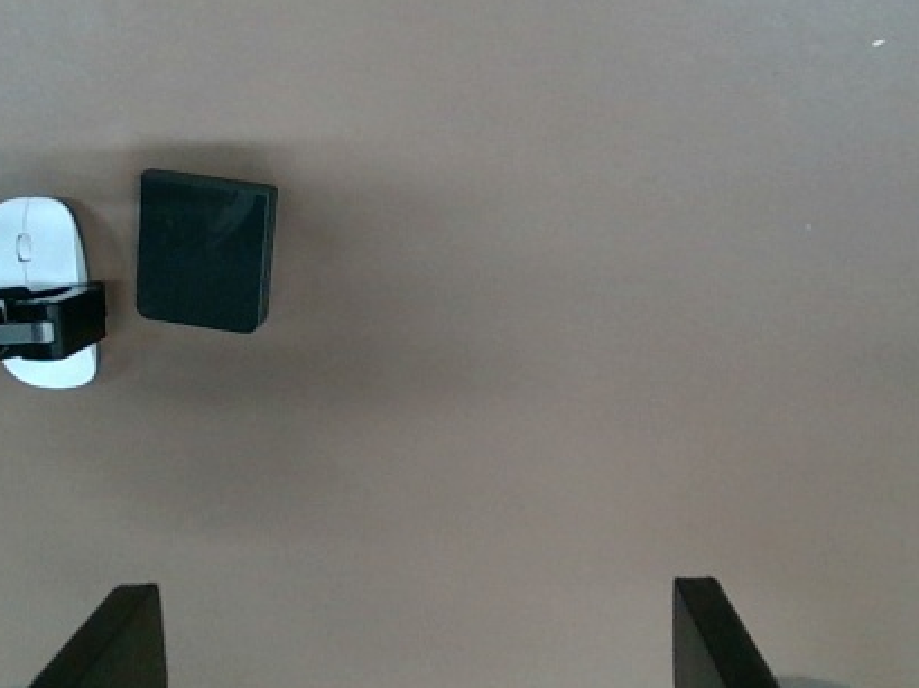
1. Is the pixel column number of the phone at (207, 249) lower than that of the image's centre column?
Yes
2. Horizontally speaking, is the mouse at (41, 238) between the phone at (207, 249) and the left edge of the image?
Yes
